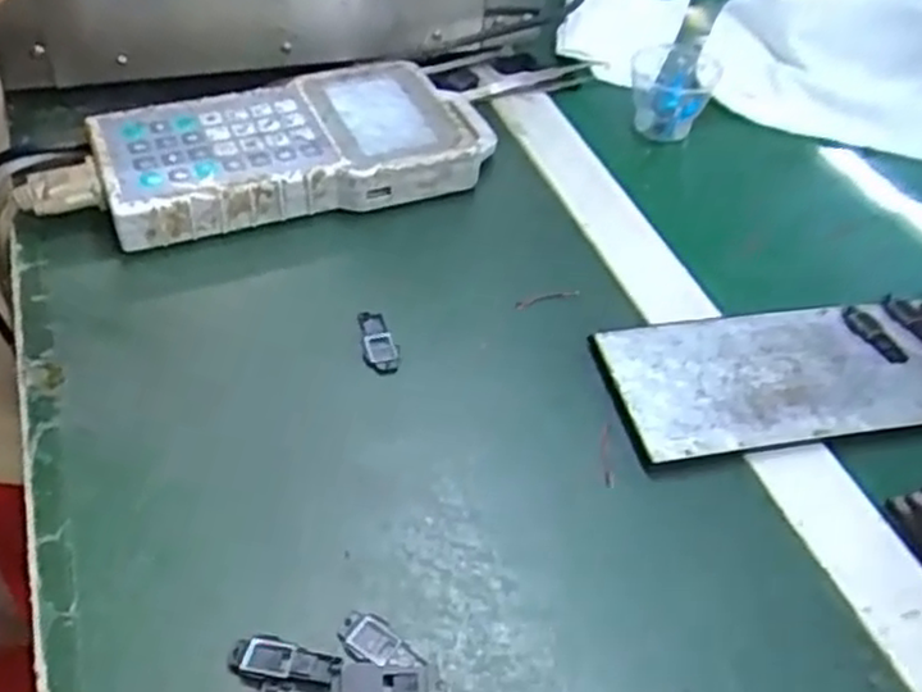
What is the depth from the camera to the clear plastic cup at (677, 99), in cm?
60.1
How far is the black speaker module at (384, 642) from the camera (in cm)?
33.7
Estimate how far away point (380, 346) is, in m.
0.446
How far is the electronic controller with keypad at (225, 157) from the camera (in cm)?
52.3
